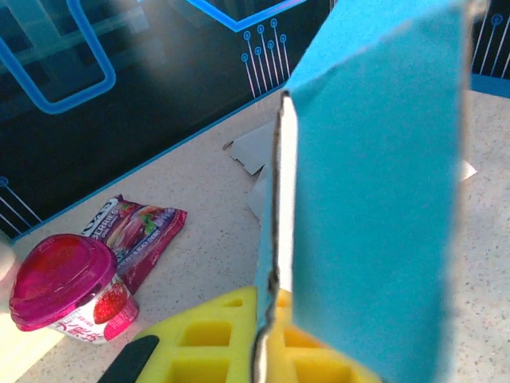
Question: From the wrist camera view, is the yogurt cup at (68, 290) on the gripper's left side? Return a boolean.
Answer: true

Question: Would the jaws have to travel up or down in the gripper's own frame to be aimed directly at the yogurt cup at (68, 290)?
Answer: down

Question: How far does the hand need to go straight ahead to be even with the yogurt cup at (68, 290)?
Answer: approx. 13.4 cm

